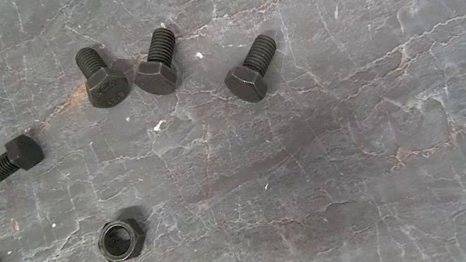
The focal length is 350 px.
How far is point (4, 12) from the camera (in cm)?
23.3
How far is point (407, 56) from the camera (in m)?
0.20
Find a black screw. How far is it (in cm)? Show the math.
Location: (156, 79)
Edge pixels: (152, 93), (169, 30)
Size in pixels = sqrt((169 - 152)**2 + (93 - 30)**2) = 65 px
Real size ~ 3.6 cm
Distance from the camera = focal length * real size / size in pixels = 350 * 3.6 / 65 = 19.4 cm
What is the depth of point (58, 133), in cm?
21.6
